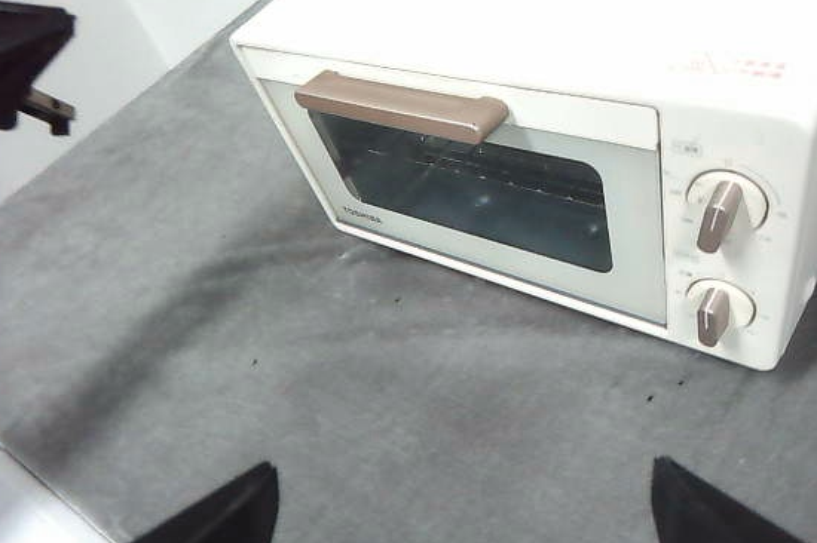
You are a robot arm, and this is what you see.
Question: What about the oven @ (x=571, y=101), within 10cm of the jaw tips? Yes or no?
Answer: no

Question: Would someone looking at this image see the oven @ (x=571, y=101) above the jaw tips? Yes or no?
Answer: yes

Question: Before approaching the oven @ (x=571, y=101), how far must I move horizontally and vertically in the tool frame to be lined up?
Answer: 5.0cm right; 5.4cm up

